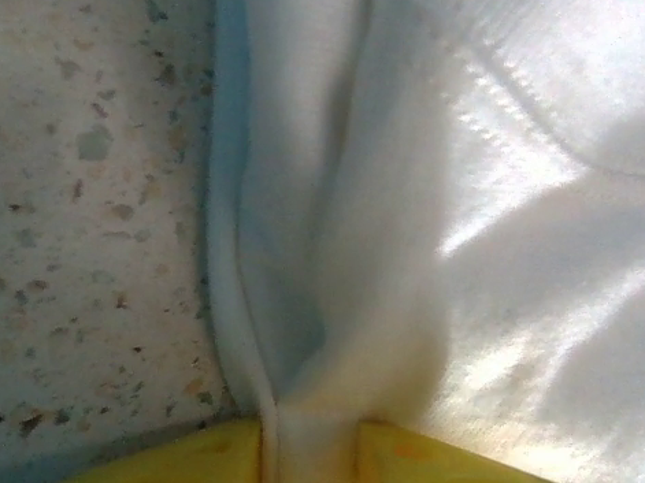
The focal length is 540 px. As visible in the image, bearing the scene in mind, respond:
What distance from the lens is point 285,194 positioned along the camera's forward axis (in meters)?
0.084

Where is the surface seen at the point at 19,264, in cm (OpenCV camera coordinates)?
(-3.9, 0.3, 6.8)

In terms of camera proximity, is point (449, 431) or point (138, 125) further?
point (449, 431)

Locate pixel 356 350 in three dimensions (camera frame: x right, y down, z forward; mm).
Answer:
(6, 19, 90)

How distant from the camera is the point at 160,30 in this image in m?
0.074

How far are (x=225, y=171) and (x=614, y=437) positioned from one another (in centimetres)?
13.0

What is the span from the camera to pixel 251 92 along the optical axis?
3.18 inches

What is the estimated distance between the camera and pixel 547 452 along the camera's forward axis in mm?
129

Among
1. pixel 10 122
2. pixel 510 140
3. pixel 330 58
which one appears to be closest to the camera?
pixel 10 122

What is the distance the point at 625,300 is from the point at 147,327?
120 millimetres

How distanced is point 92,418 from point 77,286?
0.065 feet

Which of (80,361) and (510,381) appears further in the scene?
(510,381)

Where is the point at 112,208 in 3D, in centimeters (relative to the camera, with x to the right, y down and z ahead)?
(-2.9, -0.5, 7.3)

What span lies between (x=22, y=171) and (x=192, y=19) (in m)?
0.032

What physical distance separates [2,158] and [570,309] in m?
0.118

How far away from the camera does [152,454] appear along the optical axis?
0.075 m

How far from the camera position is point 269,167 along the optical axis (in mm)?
83

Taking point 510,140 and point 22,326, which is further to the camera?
point 510,140

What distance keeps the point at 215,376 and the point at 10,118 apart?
0.159 feet

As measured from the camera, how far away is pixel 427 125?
0.311 feet

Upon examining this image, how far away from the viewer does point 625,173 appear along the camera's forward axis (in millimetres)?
131

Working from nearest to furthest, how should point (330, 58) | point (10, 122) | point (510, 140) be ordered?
point (10, 122)
point (330, 58)
point (510, 140)

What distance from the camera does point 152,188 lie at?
0.251ft
